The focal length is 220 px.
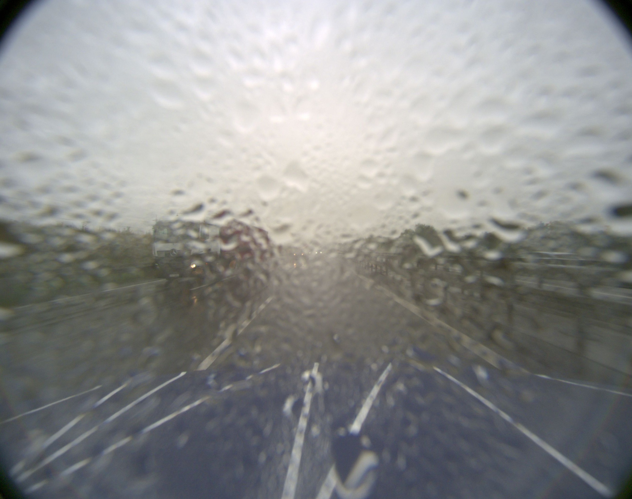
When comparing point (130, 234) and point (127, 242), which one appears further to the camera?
point (130, 234)

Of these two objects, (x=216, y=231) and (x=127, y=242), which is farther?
(x=127, y=242)

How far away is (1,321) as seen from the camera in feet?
18.7

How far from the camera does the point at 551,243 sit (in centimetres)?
2875

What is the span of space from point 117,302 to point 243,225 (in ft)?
36.9

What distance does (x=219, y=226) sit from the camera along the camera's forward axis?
45.2ft

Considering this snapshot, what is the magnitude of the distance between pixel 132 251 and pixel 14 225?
7.54 meters

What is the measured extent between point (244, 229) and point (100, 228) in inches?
611

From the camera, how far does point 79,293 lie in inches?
440

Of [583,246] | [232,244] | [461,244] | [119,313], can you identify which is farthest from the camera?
[461,244]

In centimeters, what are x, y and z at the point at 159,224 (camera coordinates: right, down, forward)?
(-828, -142, 1164)

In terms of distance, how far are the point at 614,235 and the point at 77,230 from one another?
5100cm

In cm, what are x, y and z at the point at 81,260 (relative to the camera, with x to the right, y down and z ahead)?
(-1663, 61, 1566)

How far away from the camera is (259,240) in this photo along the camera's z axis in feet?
75.9

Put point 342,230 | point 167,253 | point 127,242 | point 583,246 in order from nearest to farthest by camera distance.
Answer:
point 342,230
point 167,253
point 127,242
point 583,246

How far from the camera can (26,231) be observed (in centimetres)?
1471

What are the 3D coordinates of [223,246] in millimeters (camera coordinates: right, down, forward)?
(-6005, -362, 14295)

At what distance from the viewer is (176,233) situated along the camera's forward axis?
12.9m

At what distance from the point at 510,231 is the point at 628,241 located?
12.9 m

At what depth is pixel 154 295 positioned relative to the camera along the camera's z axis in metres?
8.69

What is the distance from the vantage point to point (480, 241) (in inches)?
1582

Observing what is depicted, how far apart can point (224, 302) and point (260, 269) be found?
12226mm

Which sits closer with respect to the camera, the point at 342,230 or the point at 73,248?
the point at 342,230
